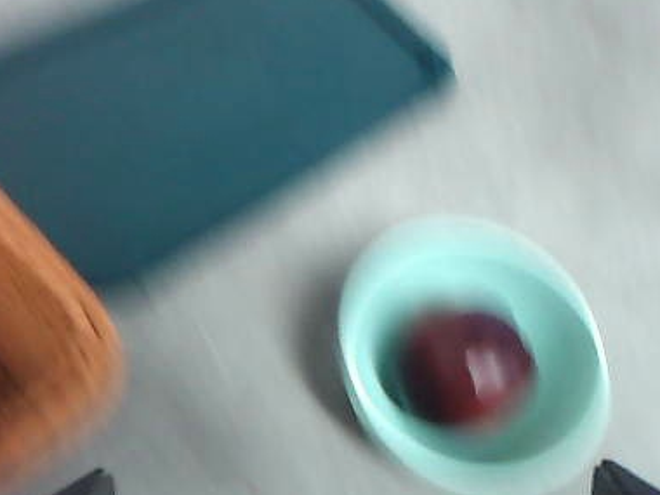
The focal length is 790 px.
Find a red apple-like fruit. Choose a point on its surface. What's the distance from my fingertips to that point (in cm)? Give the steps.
Where the fingertips would meet: pixel (363, 487), depth ~ 12.3 cm
Red apple-like fruit: pixel (469, 370), depth ~ 33.7 cm
Forward = object depth - fingertip depth = 33.7 - 12.3 = 21.4 cm
Right of the fingertips ~ 4.7 cm
Down from the fingertips ~ 0.1 cm
Straight-line distance = sqrt(forward**2 + right**2 + down**2) = sqrt(21.4**2 + 4.7**2 + 0.1**2) = 21.9 cm
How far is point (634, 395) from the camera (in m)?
0.418
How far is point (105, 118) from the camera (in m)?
0.409
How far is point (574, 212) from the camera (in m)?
0.465
